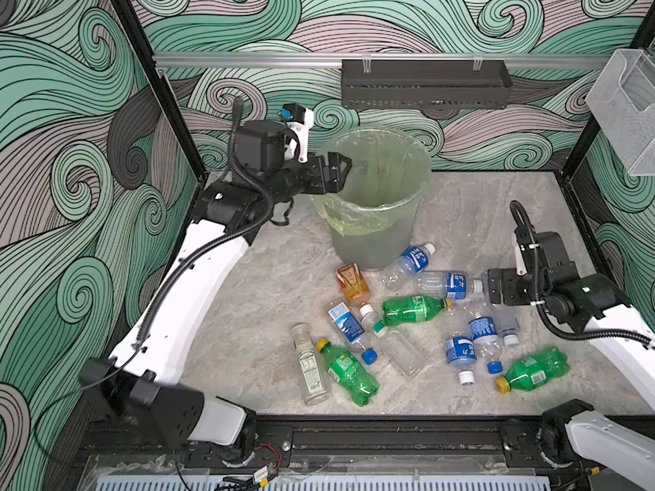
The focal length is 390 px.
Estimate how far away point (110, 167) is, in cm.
84.8
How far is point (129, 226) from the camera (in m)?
0.919
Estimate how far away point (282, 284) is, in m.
0.988
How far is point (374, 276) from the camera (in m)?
0.991
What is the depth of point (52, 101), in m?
0.692
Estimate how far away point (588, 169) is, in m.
1.168
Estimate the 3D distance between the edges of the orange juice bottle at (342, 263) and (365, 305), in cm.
11.4
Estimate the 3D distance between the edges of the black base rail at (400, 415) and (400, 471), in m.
0.092
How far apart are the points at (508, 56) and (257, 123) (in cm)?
70.9
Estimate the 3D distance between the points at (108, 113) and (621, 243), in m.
1.291
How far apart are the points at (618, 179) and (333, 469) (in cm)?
98.4
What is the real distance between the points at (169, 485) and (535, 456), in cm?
68.6
